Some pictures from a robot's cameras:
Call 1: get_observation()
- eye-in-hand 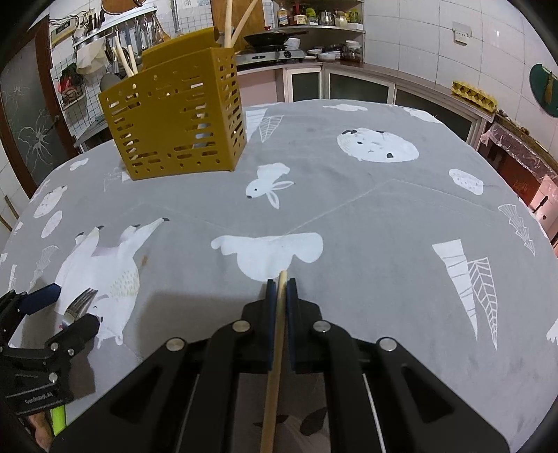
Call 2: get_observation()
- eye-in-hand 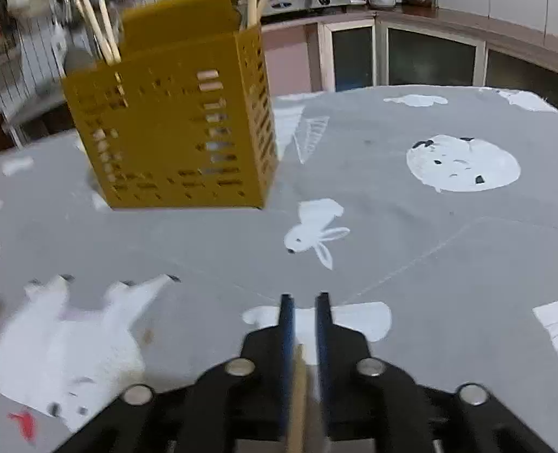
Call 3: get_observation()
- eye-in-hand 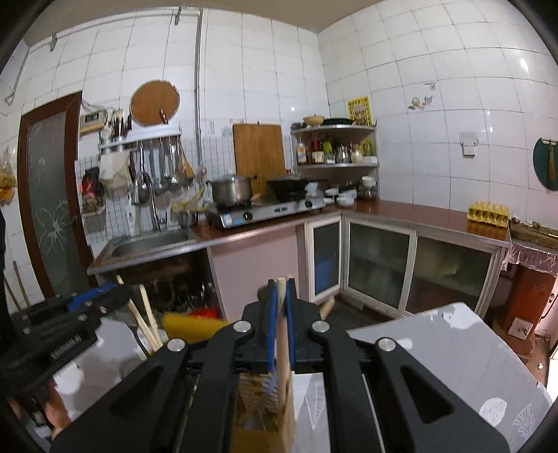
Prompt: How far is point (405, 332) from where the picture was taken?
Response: 12.0 inches.

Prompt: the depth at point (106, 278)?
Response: 29.3 inches.

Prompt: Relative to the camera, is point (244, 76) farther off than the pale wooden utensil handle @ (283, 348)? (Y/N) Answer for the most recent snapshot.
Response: Y.

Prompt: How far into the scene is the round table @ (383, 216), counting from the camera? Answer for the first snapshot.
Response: 6.3 inches.

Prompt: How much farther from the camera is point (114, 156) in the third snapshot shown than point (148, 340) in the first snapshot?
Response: 33.8 inches.

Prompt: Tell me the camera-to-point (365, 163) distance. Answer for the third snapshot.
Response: 64.2 inches.

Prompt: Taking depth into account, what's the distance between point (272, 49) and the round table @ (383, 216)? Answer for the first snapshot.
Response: 57.3 inches.

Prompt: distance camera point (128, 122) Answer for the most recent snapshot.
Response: 41.1 inches.

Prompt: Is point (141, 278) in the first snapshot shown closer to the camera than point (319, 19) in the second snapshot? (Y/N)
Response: Y.

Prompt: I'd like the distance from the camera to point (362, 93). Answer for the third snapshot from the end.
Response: 41.2 inches.

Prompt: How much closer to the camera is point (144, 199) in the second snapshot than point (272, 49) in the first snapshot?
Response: 30.2 inches.

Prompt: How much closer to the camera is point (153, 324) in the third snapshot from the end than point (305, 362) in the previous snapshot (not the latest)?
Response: 1.8 inches.

